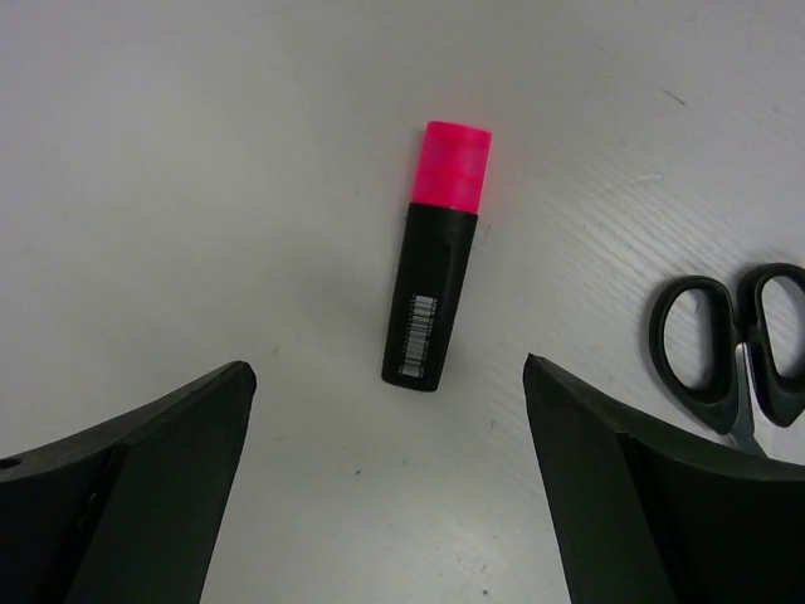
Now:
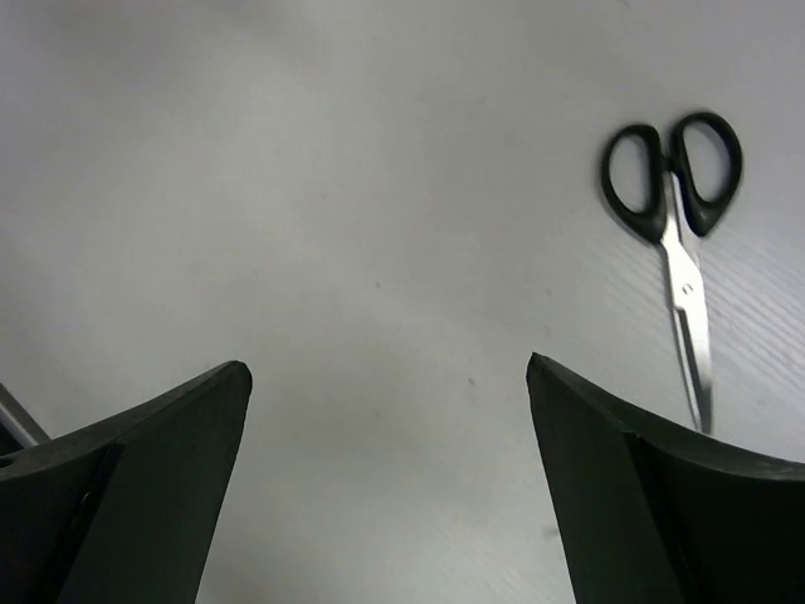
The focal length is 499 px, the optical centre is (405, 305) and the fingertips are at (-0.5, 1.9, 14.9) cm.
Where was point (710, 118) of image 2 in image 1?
[794, 273]
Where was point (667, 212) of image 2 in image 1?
[738, 390]
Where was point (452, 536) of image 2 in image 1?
out of view
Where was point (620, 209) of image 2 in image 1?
[673, 384]
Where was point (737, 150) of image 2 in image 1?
out of view
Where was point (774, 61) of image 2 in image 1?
out of view
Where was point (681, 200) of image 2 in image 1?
[752, 377]
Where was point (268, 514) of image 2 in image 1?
out of view
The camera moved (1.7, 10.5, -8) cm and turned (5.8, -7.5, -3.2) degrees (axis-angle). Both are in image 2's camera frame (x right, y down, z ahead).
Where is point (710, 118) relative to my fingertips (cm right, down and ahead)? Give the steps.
Same point in image 1: (794, 273)
Lens distortion: small
Corrected for the turn = (794, 273) rotated by (-5.8, 7.5, 3.2) degrees = (912, 349)
Parallax in y = 349 - 118 = 231 px
Pixels from centre = 349 - 305 = 44 px
Depth = (focal length * move down - pixels from centre * move ahead) / parallax = (499 * 10.5 - 44 * (-8)) / 231 = (5239.5 - (-352)) / 231 = 5591.5 / 231 = 24.2 cm
Right of the camera ~ 15.0 cm
Down from the camera ~ -9.2 cm
Offset = (right, down, depth) - fingertips = (15.0, -9.2, 24.2) - (-0.5, 1.9, 14.9) = (15.5, -11.1, 9.3) cm
If I closed now, would that point be between the fingertips? no
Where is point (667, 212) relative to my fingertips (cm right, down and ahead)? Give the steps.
Same point in image 1: (738, 390)
Lens distortion: small
Corrected for the turn = (738, 390) rotated by (-5.8, 7.5, 3.2) degrees = (845, 478)
Parallax in y = 478 - 212 = 266 px
Pixels from centre = 478 - 305 = 173 px
Depth = (focal length * move down - pixels from centre * move ahead) / parallax = (499 * 10.5 - 173 * (-8)) / 266 = (5239.5 - (-1384)) / 266 = 6623.5 / 266 = 24.9 cm
Right of the camera = (x - centre x) * depth / focal length = (667 - 405) * 24.9 / 499 = 13.1 cm
Down from the camera = (y - centre y) * depth / focal length = (212 - 305) * 24.9 / 499 = -4.6 cm
Offset = (right, down, depth) - fingertips = (13.1, -4.6, 24.9) - (-0.5, 1.9, 14.9) = (13.6, -6.5, 10.0) cm
If I closed now, would that point be between the fingertips? no
